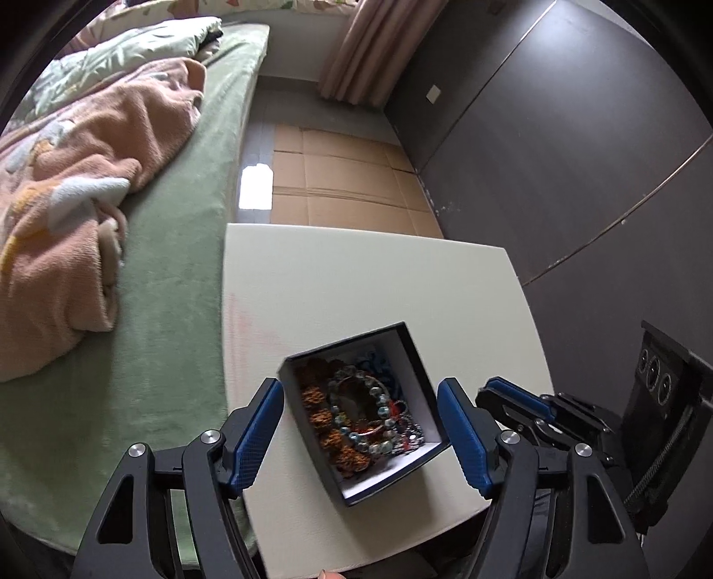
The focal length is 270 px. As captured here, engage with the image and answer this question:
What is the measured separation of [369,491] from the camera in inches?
6.43

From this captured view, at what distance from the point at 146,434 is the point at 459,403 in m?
0.232

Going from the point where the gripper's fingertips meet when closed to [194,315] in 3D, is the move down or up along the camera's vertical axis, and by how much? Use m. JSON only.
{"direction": "up", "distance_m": 0.029}

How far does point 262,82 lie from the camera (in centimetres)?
108.0

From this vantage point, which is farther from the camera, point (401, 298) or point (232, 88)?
point (232, 88)

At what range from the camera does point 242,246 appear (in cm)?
25.8

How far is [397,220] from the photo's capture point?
39.80 inches

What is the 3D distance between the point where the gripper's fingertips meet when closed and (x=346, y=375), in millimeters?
78

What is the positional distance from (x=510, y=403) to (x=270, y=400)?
0.502 ft

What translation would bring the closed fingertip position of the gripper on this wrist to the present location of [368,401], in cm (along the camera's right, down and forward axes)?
(0.8, 4.0, 8.4)

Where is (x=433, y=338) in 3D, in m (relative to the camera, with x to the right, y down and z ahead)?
(0.085, 0.033, 0.302)

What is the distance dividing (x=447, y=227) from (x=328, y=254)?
0.896 meters

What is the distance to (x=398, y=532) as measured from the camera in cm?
19.6

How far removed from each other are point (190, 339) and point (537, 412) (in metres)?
0.280

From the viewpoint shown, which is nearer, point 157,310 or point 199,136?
point 157,310

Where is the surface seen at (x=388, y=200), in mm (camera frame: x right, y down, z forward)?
(121, -443, 1047)

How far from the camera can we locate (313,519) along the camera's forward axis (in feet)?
0.592

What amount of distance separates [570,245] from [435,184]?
679mm

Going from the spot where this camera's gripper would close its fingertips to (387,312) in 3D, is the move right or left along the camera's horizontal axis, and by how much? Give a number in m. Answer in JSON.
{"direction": "right", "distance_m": 0.031}

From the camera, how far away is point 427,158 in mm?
1118

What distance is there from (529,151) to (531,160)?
0.036 metres

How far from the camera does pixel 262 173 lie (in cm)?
88.1

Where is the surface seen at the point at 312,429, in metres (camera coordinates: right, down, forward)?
(-0.031, 0.079, 0.167)

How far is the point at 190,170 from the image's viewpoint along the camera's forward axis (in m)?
0.271

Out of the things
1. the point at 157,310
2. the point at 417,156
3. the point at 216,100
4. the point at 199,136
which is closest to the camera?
the point at 157,310

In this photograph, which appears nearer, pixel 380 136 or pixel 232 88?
pixel 232 88

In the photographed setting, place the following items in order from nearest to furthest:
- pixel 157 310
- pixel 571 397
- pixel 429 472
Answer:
pixel 571 397 → pixel 157 310 → pixel 429 472
